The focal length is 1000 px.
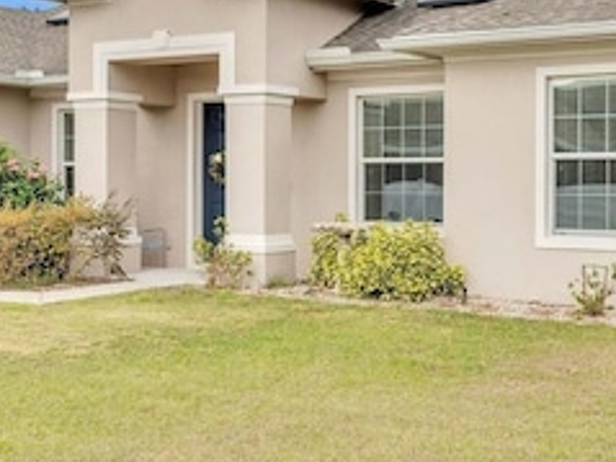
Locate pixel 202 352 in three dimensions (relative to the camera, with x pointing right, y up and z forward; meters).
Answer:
(-0.90, -1.02, 8.68)

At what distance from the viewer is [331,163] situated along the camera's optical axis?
538 inches

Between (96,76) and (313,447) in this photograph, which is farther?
(96,76)

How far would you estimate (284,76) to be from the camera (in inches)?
516

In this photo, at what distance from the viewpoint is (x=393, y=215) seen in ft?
43.9

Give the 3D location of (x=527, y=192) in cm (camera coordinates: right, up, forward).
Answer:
(253, 45, 1147)

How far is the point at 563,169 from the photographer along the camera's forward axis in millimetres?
11344

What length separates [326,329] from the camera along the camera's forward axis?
982cm

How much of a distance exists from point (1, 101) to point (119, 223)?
13.2ft

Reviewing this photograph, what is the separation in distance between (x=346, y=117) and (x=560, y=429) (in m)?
8.02

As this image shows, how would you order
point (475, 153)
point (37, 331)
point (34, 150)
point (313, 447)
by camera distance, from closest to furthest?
point (313, 447), point (37, 331), point (475, 153), point (34, 150)

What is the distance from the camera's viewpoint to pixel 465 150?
466 inches

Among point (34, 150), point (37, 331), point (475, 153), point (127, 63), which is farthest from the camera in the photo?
point (34, 150)

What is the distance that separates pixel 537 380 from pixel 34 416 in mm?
3549

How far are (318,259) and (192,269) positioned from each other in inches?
108

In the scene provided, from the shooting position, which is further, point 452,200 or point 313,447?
point 452,200

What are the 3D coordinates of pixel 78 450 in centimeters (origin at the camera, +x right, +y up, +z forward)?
(-128, -121, 576)

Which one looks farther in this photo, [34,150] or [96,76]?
[34,150]

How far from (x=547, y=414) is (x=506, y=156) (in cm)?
554

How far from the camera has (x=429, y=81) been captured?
12.8 meters

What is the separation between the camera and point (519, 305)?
11400 millimetres

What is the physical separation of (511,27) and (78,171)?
6.87 meters

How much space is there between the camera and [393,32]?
43.8 feet
